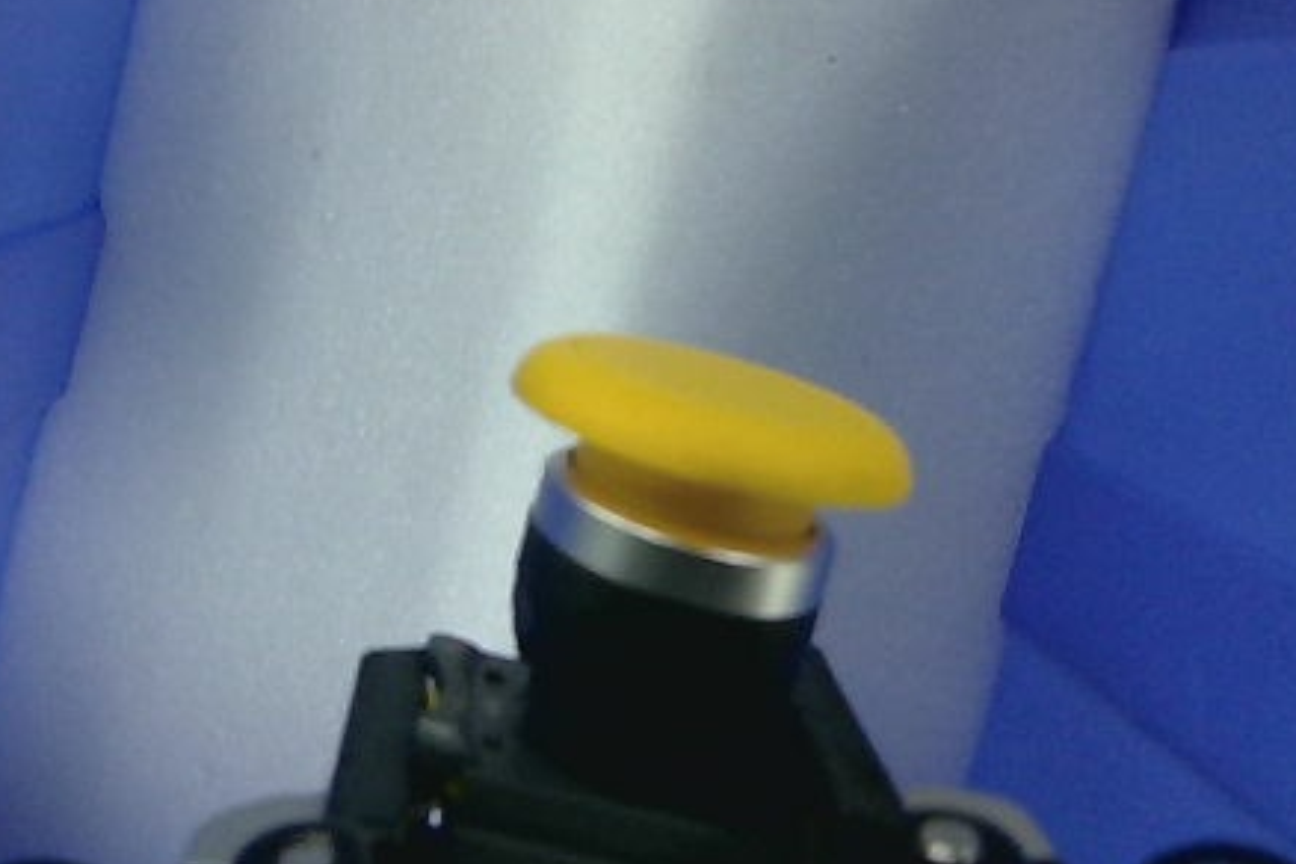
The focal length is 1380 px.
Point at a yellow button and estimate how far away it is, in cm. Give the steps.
Pixel: (714, 451)
Edges: (519, 394), (890, 505)
Size in the image = sqrt((890 - 519)^2 + (505 - 394)^2) = 387 px
Physical size: about 4.3 cm
Depth = focal length * physical size / size in the image = 1380 * 4.3 / 387 = 15.3 cm
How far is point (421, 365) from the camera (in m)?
0.240
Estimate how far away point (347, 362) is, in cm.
24.0
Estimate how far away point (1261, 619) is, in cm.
18.5
